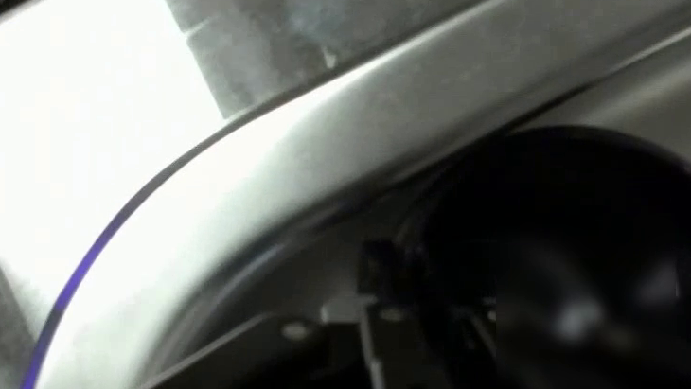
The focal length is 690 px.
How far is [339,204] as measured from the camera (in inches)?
6.30

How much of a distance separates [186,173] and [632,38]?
0.342 feet

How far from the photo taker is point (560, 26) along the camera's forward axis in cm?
16.1

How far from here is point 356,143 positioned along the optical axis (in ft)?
0.522

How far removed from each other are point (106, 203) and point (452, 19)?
0.298 feet

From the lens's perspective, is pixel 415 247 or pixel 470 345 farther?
pixel 415 247

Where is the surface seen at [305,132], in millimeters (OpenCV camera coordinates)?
(-9, -14, 159)

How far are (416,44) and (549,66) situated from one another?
30 millimetres

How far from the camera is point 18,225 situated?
0.524ft

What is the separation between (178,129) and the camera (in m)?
0.162

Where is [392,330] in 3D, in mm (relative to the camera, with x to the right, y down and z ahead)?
(8, 24, 123)

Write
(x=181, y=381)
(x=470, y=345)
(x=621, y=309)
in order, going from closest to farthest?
1. (x=181, y=381)
2. (x=470, y=345)
3. (x=621, y=309)

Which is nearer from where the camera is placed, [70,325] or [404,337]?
[404,337]

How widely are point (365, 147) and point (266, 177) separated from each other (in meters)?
0.024

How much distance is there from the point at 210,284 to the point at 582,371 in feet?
0.277

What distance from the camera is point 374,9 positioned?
16.4 cm

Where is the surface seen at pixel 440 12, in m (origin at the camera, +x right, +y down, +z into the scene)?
(0.021, -0.042, 0.165)

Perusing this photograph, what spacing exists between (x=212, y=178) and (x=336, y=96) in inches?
1.34

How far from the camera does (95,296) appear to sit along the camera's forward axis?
0.516ft

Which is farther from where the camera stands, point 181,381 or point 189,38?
point 189,38

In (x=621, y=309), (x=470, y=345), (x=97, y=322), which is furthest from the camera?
(x=621, y=309)

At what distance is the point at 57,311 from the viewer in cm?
15.8

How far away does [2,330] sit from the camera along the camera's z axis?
0.159 m
